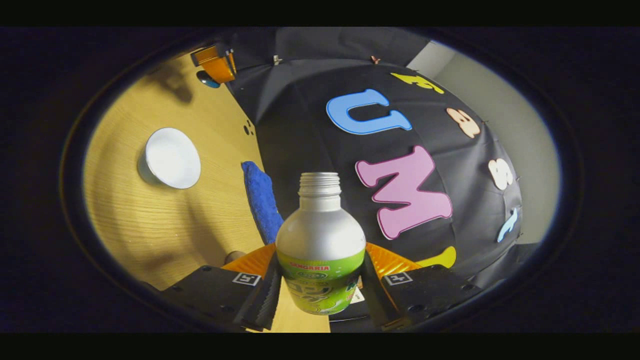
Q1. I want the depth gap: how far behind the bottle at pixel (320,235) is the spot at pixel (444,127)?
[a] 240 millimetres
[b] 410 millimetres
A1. [b] 410 millimetres

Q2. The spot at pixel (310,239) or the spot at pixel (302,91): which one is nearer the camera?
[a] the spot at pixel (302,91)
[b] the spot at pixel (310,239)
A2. [b] the spot at pixel (310,239)

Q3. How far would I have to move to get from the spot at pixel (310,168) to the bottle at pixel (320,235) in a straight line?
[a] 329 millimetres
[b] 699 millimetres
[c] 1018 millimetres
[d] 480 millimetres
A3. [d] 480 millimetres

